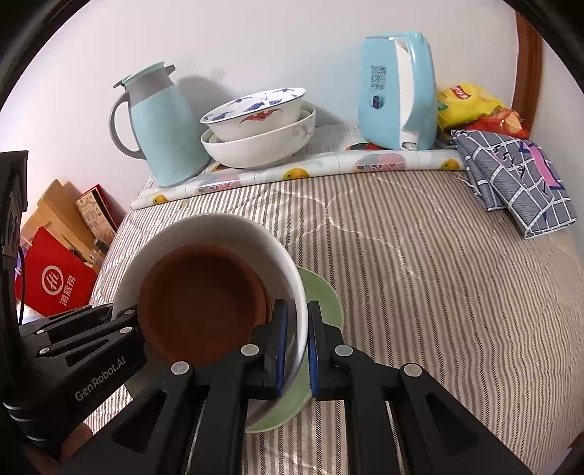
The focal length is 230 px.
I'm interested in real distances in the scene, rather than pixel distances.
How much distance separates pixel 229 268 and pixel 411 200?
24.8cm

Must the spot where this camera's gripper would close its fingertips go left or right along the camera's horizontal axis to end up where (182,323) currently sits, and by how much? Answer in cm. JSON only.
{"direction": "left", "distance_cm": 6.8}

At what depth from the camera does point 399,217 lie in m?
0.253

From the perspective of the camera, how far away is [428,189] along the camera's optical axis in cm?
27.3

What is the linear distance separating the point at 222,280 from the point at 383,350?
0.145 m

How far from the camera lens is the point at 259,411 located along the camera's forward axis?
0.250 feet

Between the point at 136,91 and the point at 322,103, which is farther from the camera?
the point at 322,103

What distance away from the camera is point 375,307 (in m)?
0.197

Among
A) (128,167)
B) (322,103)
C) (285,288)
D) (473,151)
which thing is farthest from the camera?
(128,167)

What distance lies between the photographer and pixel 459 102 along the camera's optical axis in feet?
0.906

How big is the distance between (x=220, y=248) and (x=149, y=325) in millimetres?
62

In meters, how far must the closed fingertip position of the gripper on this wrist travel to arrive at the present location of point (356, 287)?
0.101

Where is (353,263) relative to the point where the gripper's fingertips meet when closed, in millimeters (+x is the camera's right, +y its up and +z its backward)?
(58, 21, -99)

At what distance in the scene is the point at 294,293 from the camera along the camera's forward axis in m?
0.105

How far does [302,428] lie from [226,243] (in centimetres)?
16.0

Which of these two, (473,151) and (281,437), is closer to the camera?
(281,437)

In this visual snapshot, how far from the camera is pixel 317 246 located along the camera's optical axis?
0.247 m

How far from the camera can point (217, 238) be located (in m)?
0.140

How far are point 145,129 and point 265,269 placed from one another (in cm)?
35.7

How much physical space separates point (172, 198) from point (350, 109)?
0.396m

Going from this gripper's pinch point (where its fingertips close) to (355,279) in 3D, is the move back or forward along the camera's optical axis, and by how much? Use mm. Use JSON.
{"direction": "forward", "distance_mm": 87}

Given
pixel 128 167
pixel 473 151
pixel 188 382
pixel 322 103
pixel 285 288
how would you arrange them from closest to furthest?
pixel 188 382, pixel 285 288, pixel 473 151, pixel 322 103, pixel 128 167

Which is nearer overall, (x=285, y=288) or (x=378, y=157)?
(x=285, y=288)

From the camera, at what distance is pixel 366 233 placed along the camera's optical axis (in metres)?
0.247

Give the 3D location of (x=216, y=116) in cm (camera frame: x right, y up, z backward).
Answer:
(-14.7, 24.3, -34.1)

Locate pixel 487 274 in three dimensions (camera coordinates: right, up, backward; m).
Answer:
(0.217, -0.029, -0.187)

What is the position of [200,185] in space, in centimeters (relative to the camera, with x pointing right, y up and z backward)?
(-15.4, 10.3, -32.9)
